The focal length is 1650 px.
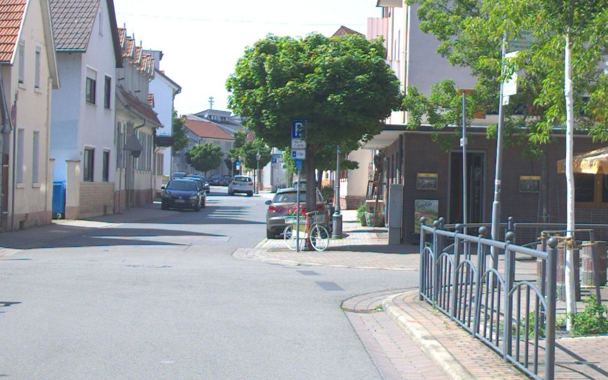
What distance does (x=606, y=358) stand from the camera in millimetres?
13234

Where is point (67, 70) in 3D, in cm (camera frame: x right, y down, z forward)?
(-730, -365, 5100)

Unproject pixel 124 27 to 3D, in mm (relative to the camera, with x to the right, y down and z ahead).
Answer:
(-6963, -6260, 63863)

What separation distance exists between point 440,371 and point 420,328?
140 inches

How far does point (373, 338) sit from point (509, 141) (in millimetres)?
24868

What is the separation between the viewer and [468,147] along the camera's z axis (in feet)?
132

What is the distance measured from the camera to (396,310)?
20383 millimetres

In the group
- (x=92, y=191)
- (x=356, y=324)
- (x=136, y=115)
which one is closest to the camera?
(x=356, y=324)

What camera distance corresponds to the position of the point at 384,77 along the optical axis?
37251 mm

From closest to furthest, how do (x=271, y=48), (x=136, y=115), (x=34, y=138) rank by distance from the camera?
(x=271, y=48)
(x=34, y=138)
(x=136, y=115)

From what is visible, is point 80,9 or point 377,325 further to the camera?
point 80,9

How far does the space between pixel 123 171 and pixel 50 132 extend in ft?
51.6

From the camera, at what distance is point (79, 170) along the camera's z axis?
57532mm

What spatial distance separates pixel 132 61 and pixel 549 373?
180 feet

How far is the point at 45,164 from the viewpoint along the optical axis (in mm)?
48225

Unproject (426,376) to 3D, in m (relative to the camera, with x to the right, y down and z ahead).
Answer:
(0.95, 1.43, 12.72)

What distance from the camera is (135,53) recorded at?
215 ft

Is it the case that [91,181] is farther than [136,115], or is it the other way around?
[136,115]

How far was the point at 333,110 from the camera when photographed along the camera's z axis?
37244 mm

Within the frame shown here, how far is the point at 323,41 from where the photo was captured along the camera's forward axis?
38233 mm

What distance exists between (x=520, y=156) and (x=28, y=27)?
14398 millimetres

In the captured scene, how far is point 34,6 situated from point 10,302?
27.0m

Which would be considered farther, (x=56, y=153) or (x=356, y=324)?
(x=56, y=153)
